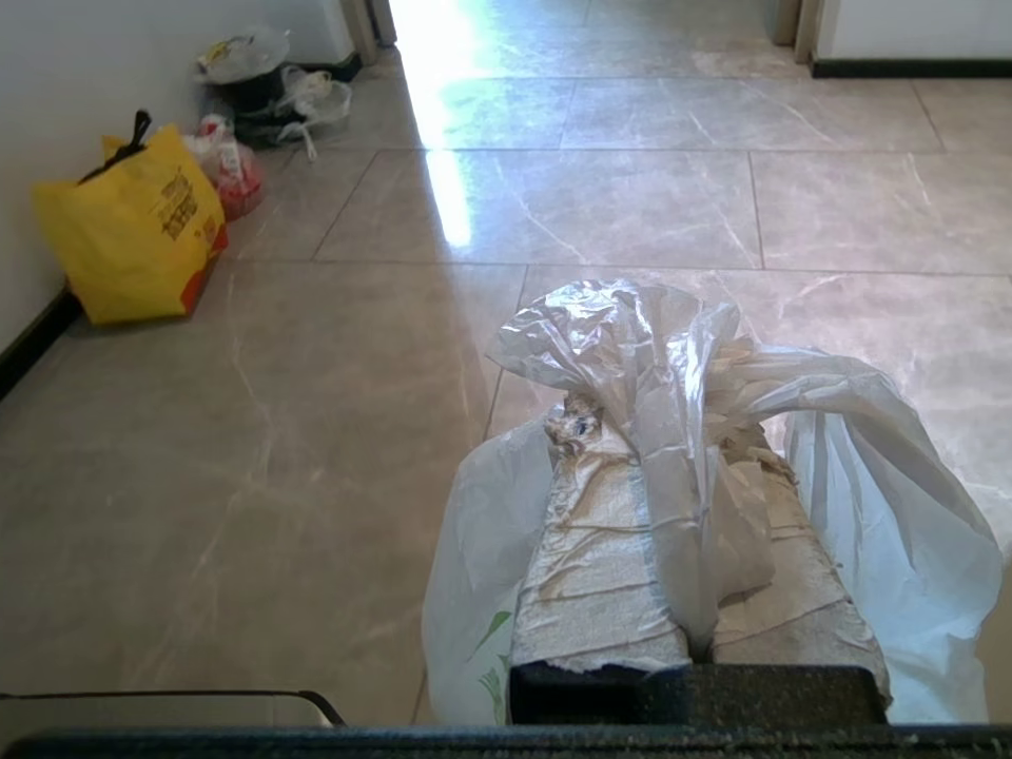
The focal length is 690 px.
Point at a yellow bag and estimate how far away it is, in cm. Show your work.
Location: (129, 227)
Edge pixels: (67, 276), (212, 184)
Size in the image = √((212 − 67)² + (276 − 184)²) = 172 px
Actual size ≈ 28.5 cm
Depth = focal length × actual size / size in the image = 690 × 28.5 / 172 = 114.3 cm
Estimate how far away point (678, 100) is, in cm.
167.1
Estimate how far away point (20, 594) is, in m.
0.83
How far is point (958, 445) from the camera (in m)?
0.93
